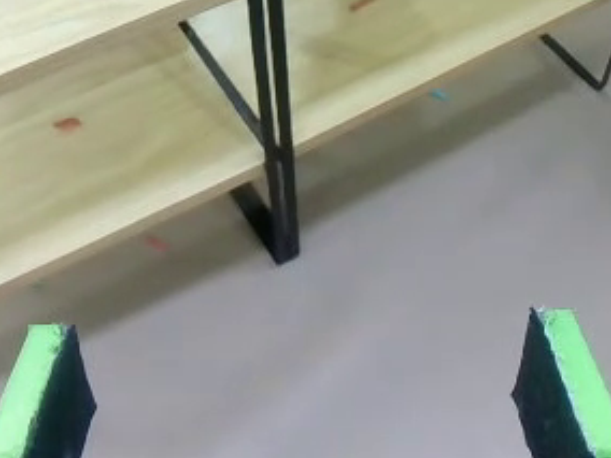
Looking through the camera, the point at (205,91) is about 62.3 cm away.
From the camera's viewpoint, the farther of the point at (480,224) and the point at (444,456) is the point at (480,224).
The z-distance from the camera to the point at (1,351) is 67.7 cm.
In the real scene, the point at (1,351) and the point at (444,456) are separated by 40.2 cm, point to point.
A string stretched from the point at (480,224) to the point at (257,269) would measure 21.7 cm.
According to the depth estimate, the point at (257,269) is 72.1 cm from the camera.
